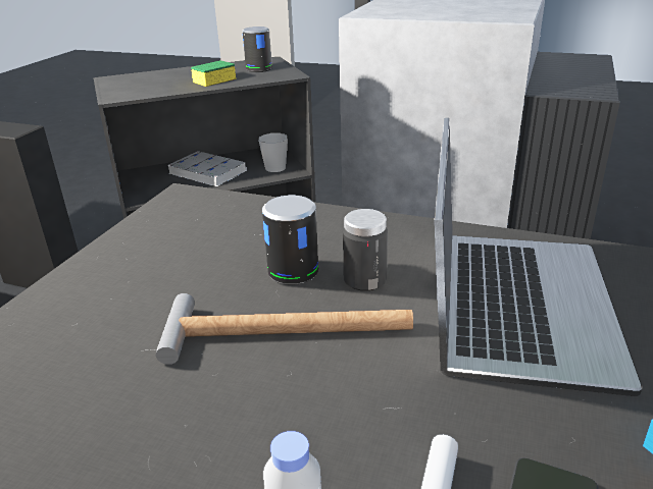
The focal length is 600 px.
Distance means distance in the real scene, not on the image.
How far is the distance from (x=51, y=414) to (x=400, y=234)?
563 millimetres

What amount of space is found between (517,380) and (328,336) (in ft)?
0.753

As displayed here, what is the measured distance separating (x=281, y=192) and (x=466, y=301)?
1.318 metres

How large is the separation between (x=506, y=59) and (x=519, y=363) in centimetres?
130.4

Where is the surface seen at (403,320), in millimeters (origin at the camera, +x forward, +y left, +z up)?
(742, -95, -94)

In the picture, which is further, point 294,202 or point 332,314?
point 294,202

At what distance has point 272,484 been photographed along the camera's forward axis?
1.563 ft

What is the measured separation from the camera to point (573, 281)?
0.818m

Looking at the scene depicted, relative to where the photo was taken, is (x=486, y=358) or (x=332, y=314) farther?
(x=332, y=314)

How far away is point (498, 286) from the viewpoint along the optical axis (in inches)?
32.02

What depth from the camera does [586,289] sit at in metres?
0.801

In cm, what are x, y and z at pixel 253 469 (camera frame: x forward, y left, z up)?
(58.0, 7.0, -21.7)

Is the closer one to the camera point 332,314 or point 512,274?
point 332,314

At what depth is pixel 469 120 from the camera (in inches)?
73.89

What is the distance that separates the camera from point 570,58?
218.0 cm

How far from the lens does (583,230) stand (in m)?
1.947

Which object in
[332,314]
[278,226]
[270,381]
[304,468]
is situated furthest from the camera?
[278,226]

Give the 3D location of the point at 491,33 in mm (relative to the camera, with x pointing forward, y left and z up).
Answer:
(1733, -475, 611)

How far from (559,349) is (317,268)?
13.49 inches

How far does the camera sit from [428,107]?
1.903 m

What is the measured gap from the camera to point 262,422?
63.1 centimetres

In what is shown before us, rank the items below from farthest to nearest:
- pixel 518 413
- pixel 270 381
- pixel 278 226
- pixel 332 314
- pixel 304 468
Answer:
pixel 278 226 > pixel 332 314 > pixel 270 381 > pixel 518 413 > pixel 304 468

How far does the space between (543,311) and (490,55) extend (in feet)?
3.958
